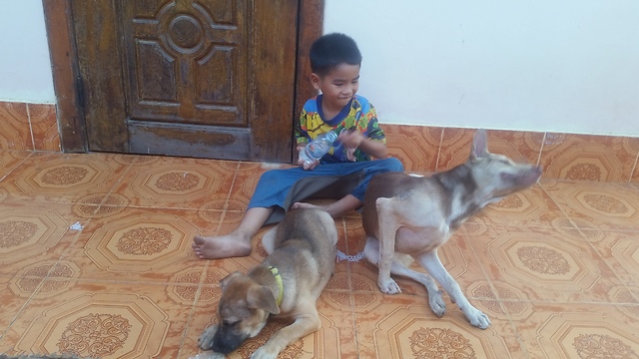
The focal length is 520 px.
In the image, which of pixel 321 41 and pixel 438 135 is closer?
pixel 321 41

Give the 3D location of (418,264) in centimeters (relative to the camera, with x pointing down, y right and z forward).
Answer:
(45, 53, 274)

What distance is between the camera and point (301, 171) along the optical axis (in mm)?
3170

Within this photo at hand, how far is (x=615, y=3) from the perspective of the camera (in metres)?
3.35

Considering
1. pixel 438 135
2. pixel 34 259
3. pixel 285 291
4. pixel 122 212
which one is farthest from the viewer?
pixel 438 135

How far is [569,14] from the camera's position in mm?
3377

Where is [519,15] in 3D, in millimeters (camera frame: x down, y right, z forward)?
(-1071, 1305, 3369)

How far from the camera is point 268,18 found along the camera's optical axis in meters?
3.37

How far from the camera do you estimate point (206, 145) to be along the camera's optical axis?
3775 mm

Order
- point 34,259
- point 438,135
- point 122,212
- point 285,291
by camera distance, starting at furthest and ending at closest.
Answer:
1. point 438,135
2. point 122,212
3. point 34,259
4. point 285,291

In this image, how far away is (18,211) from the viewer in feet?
9.75

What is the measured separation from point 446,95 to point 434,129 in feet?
0.82

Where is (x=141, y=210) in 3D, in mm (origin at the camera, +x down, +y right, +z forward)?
(186, -1057, 3064)

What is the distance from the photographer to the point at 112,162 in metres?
3.67

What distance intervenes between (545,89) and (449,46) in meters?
0.75

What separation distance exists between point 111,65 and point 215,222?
4.67 ft

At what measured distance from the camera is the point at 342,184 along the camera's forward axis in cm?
319

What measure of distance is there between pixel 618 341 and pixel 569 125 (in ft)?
6.04

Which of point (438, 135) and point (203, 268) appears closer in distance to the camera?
point (203, 268)

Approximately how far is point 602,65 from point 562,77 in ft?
0.89

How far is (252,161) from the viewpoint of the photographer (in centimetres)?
381

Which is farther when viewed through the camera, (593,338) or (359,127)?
(359,127)

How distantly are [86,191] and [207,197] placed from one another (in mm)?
752
